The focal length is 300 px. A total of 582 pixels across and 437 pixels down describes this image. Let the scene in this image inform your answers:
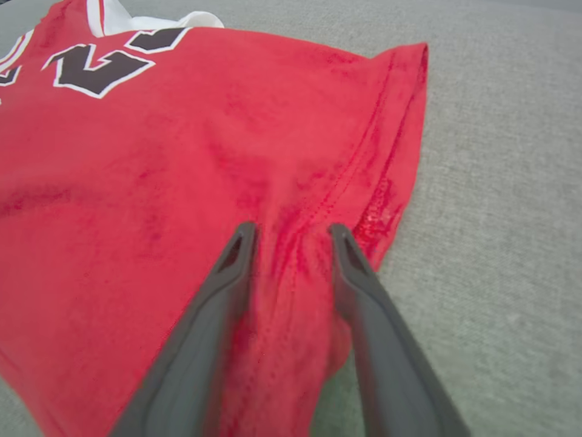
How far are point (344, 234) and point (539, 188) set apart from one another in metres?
0.086

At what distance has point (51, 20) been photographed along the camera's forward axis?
0.239 meters

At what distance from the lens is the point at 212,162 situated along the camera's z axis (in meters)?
0.133

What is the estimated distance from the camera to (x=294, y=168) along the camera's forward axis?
0.425ft

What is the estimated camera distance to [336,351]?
0.096 metres

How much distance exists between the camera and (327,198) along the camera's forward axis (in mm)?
123

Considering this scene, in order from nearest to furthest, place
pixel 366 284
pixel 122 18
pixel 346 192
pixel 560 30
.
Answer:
pixel 366 284 → pixel 346 192 → pixel 560 30 → pixel 122 18

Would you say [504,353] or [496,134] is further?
[496,134]

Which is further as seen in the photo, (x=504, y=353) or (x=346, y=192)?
(x=346, y=192)

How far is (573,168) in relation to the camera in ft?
0.393

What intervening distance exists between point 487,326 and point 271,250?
0.076 meters

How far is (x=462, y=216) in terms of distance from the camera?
0.114 metres

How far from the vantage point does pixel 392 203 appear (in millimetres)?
119

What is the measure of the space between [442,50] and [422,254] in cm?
13.9

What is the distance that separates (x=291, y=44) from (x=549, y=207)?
15.7 cm

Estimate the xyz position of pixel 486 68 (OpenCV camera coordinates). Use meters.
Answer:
(0.110, -0.085, 0.161)

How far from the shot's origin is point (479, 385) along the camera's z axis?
0.287 ft

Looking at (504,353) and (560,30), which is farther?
(560,30)

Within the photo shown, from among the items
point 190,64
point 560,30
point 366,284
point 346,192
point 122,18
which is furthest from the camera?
point 122,18

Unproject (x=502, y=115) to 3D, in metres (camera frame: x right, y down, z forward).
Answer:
(0.102, -0.050, 0.139)

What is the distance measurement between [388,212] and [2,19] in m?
0.483

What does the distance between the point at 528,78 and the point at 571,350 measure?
5.50 inches

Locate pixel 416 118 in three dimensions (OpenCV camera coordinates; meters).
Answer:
(0.061, -0.049, 0.141)
